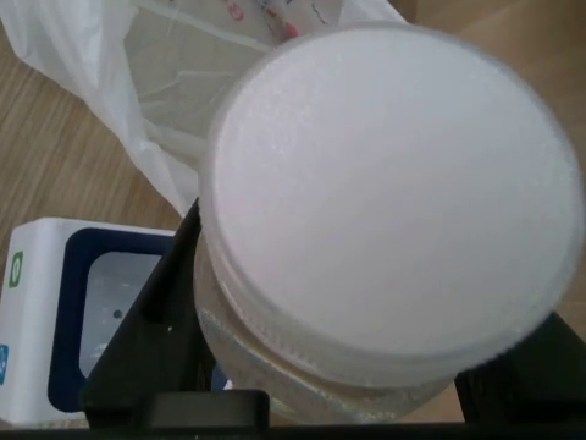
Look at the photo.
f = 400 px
### how far is the spot at (138,408) from the scanner @ (78,319) in real life
I need it in cm. Leave out the unit.
14.4

### How far away from the viewer does the spot at (187,342) sit? I need it in cm. Leave out the unit.
8.0

### How far does the camera sit from the scanner @ (78,319)? I need it in cm. Leave out the unit.
18.8

